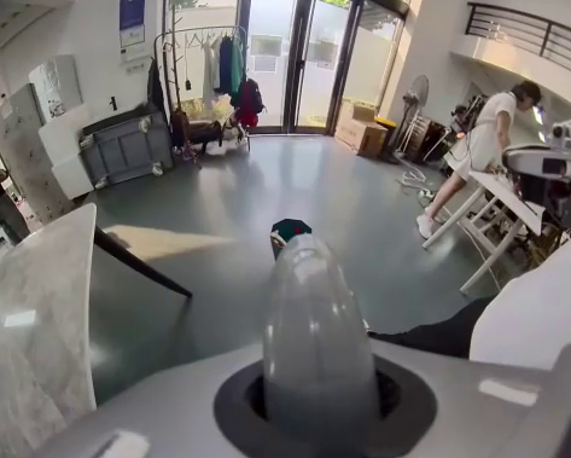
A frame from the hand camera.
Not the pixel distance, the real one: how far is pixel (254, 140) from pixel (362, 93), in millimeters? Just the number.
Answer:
1993
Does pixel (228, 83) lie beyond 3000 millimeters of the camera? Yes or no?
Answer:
No.
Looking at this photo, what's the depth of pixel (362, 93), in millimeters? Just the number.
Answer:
2561
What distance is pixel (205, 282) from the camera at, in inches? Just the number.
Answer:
39.7
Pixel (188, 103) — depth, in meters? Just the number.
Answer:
1.922
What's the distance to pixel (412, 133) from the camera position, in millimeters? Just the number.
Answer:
2508
